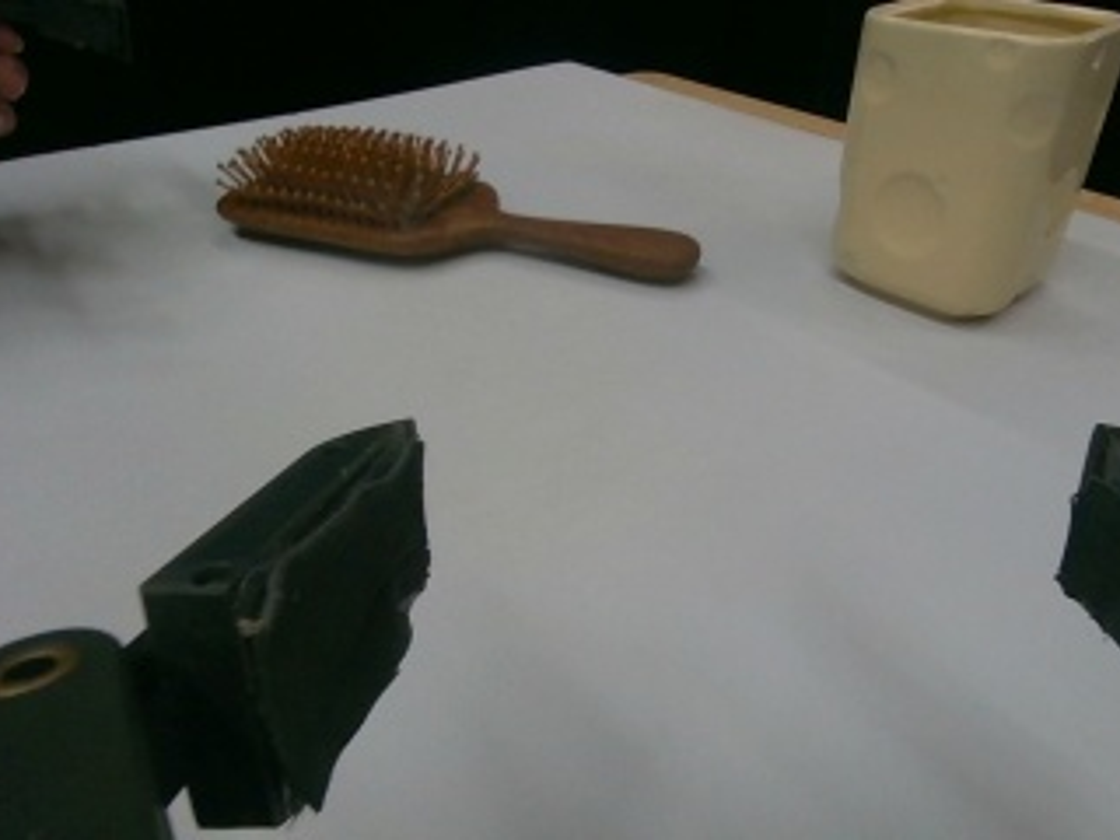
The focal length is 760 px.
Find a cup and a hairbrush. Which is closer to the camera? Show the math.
Cup: pixel (985, 75), depth ≈ 25.9 cm
Hairbrush: pixel (365, 190), depth ≈ 35.1 cm
Comparison: 25.9 < 35.1
Answer: cup
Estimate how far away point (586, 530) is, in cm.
22.1
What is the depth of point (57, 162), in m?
0.46
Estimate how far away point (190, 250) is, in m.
0.36
